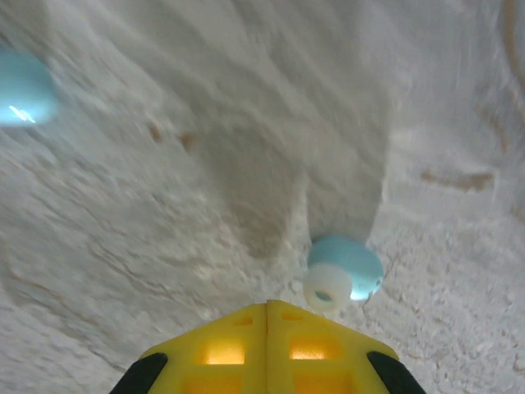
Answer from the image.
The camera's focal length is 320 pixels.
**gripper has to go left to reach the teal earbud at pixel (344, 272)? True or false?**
false

